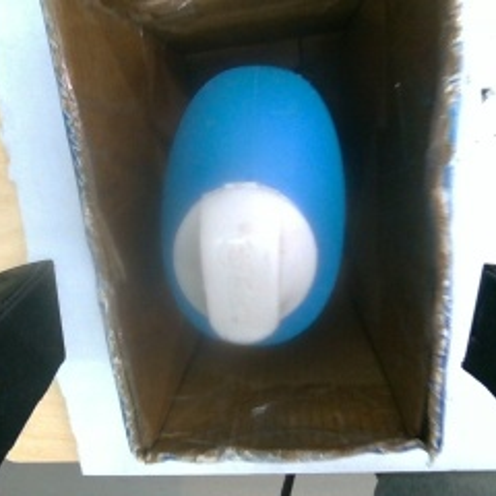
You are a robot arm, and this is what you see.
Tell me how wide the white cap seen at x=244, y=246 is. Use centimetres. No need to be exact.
3 centimetres or so.

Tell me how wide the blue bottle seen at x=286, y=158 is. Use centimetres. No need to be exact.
5 centimetres or so.

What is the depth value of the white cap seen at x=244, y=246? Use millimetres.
91 millimetres.

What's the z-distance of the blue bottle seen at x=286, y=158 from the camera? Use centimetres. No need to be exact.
It's roughly 11 centimetres from the lens.

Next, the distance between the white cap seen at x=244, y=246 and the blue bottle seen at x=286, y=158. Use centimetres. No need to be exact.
About 3 centimetres, straight-line.

